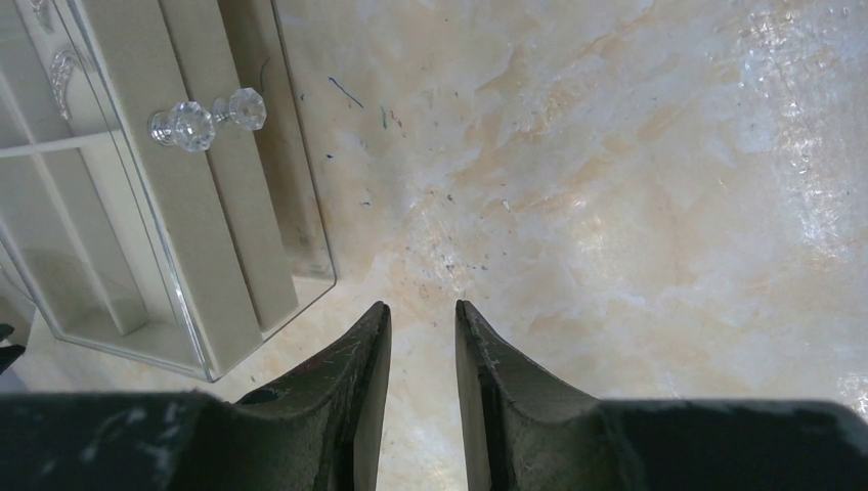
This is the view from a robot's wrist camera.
### What's the crystal knob at pixel (182, 127)'s width (cm)?
2.3

### Where along the depth axis is the crystal knob at pixel (182, 127), counting from the camera (cm)?
16.4

